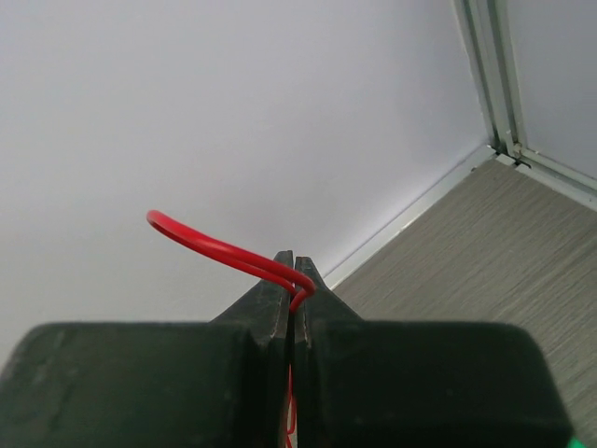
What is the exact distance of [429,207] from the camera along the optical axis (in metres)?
0.446

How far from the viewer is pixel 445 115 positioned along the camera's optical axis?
1.395 ft

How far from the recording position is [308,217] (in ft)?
1.398

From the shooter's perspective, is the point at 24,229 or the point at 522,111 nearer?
the point at 24,229

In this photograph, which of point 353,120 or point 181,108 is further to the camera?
point 353,120

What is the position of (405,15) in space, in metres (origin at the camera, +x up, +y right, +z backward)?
(0.197, 0.100, -0.343)

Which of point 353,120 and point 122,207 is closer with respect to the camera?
point 122,207

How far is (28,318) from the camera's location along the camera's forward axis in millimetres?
358

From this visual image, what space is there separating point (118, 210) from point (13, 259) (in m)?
0.099

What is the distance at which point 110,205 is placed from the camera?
0.331m

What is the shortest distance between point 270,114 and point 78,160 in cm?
17.0

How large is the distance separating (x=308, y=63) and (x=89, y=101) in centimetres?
18.6

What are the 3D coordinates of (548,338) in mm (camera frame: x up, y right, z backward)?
(-98, 212, -308)

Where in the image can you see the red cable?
(215, 245)

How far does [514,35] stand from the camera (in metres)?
0.347

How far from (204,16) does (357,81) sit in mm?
154

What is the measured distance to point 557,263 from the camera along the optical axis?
33.7 cm

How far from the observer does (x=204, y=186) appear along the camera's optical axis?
1.168 feet
